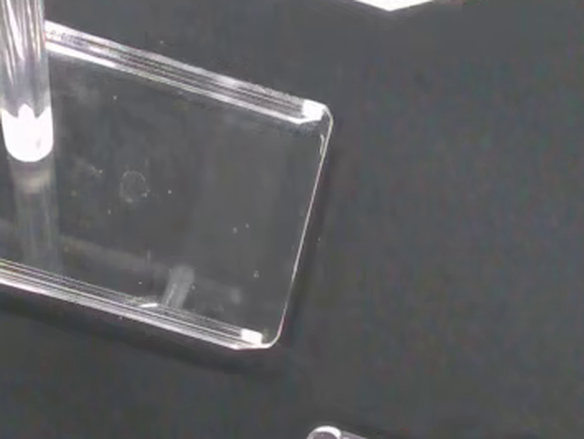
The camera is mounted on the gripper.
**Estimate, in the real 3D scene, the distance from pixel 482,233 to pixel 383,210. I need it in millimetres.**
37

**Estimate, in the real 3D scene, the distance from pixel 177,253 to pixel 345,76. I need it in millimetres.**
99

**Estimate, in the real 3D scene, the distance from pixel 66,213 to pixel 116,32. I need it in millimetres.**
76

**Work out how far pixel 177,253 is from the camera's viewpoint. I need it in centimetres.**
34.2

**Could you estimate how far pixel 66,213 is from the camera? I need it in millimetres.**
339

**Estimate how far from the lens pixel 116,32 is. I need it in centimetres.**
37.2

